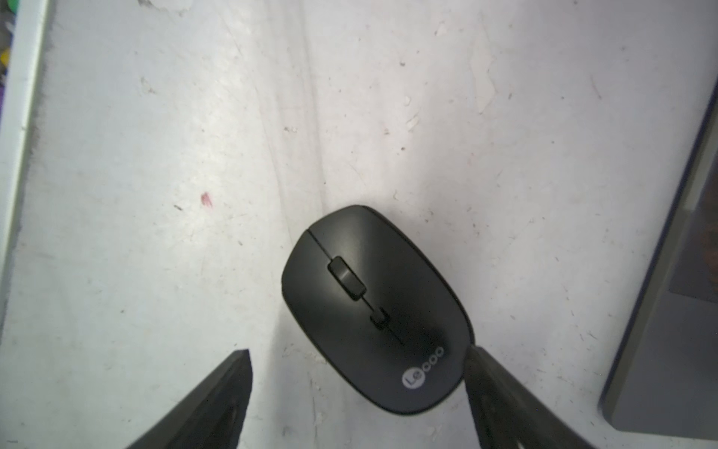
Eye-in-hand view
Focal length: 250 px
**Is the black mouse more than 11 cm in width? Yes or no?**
No.

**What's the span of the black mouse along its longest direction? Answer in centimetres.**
~8.6 cm.

